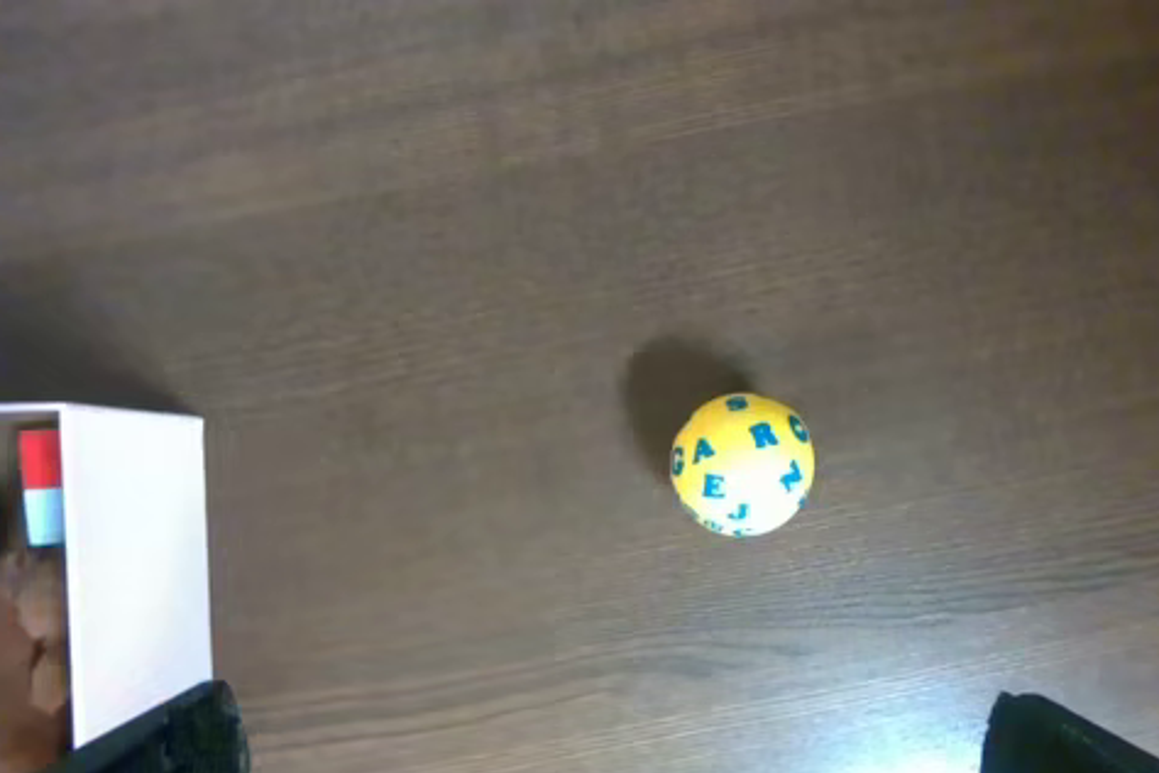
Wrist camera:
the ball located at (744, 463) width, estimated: 63 millimeters
